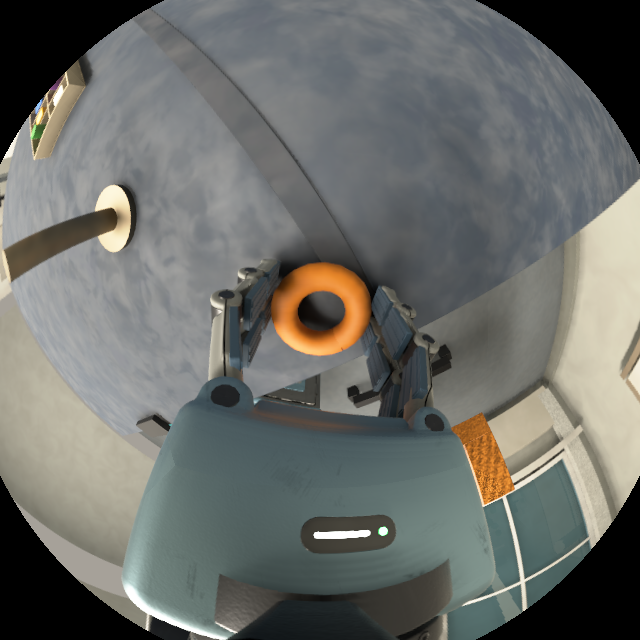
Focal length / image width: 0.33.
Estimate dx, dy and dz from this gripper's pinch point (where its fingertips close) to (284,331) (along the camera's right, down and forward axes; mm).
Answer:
(-28, 14, 6)

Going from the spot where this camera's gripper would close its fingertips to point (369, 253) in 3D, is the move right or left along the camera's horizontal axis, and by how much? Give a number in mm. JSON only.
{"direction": "right", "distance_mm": 35}

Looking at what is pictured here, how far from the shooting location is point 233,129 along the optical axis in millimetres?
98

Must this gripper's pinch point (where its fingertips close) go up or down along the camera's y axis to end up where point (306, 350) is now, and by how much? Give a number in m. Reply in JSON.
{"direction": "down", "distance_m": 0.029}

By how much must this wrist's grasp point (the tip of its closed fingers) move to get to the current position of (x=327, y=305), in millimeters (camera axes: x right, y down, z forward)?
(4, -6, 26)

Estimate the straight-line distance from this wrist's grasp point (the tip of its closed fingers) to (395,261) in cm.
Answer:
6.8

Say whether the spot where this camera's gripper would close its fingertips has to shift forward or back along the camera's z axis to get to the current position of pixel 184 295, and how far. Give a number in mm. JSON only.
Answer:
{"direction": "forward", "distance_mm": 23}

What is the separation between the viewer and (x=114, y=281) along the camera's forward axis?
0.161m

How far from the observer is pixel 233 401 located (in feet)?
0.157

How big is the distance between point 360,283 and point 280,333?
68mm

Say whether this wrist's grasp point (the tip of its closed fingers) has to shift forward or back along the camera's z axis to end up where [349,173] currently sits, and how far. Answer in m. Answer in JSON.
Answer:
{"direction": "back", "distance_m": 0.028}

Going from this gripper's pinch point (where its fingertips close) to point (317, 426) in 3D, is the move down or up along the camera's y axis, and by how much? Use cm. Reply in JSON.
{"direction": "down", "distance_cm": 3.2}

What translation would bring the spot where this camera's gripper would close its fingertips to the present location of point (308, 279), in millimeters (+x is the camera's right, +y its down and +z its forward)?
(-9, -20, -12)

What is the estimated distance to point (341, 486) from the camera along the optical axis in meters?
0.035

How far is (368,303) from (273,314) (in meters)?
0.068

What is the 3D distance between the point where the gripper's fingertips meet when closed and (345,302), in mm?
17

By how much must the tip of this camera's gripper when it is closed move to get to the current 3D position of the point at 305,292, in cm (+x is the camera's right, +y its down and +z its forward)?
(-1.2, -1.3, -0.7)

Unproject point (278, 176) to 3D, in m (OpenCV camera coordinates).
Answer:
(-0.028, -0.097, 0.120)

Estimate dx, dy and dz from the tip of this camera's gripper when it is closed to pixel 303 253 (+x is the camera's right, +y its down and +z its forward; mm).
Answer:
(-14, -43, 4)

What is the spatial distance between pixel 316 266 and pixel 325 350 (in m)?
0.065
